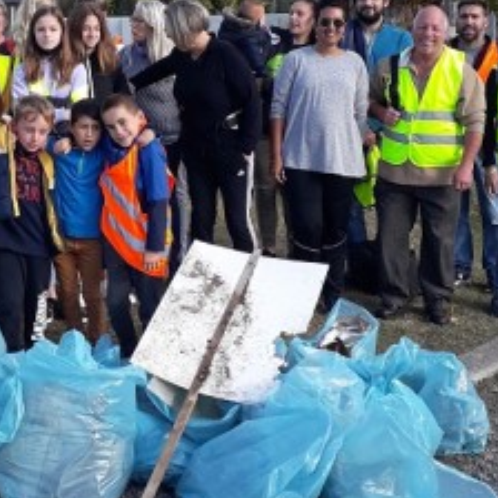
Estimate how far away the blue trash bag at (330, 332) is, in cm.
479.7
